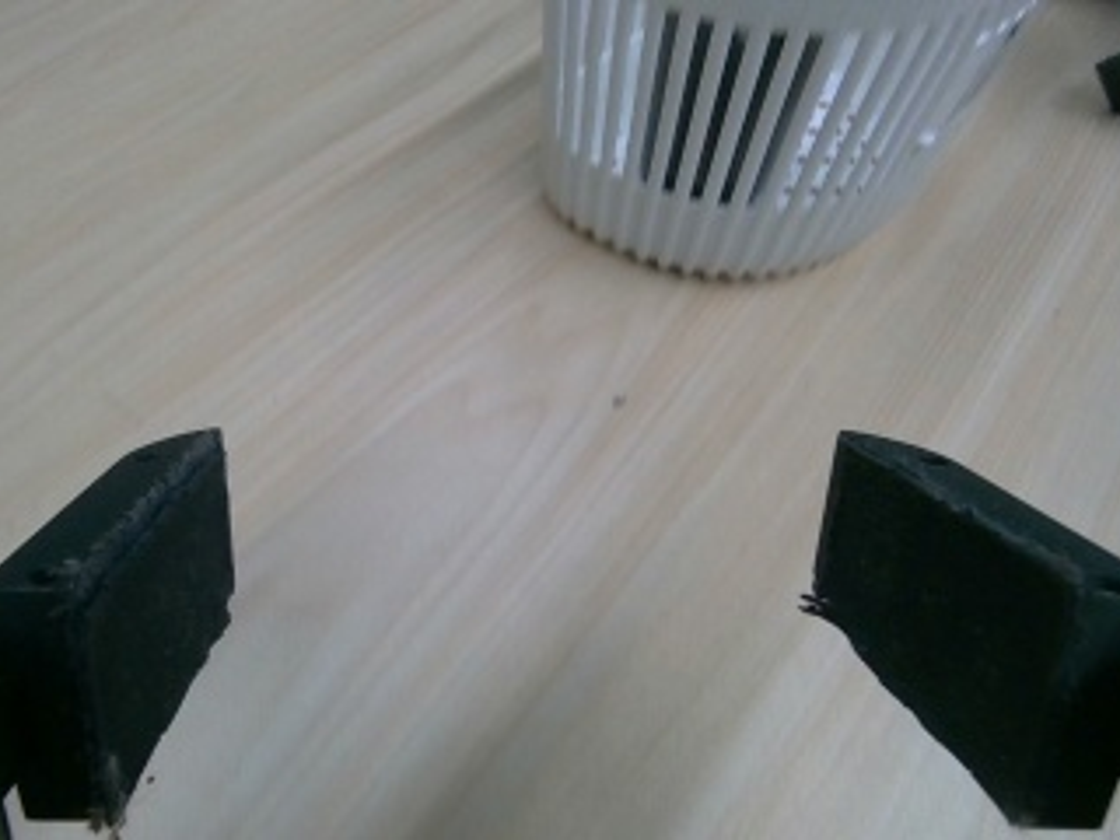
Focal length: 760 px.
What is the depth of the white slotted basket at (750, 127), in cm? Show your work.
True size ≈ 11.2 cm
Opposite edges: (544, 138), (946, 138)
Size in the image = 946 - 544 = 402 px
Distance from the camera = focal length * true size / size in the image = 760 * 11.2 / 402 = 21.2 cm
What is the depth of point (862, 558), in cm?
8.8
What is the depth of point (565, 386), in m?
0.217
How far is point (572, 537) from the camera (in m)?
0.191
